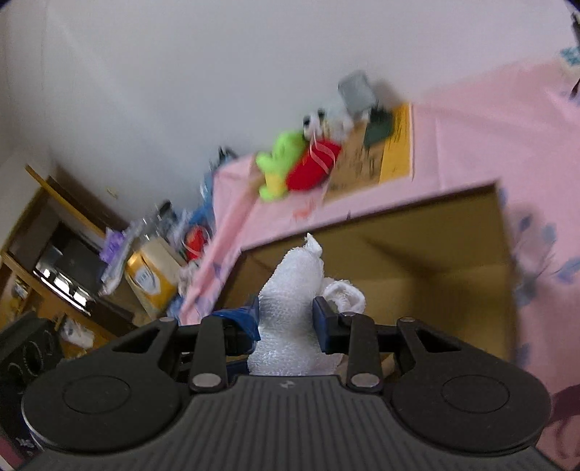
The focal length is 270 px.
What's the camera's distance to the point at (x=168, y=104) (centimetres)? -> 71 centimetres.
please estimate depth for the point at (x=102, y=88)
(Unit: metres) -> 0.70 metres.
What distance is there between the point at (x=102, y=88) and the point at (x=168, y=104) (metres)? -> 0.33 metres.
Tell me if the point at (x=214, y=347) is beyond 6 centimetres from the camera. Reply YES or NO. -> YES.
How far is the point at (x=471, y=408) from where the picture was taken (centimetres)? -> 4 centimetres.
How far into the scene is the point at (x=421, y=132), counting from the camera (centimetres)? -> 41 centimetres.
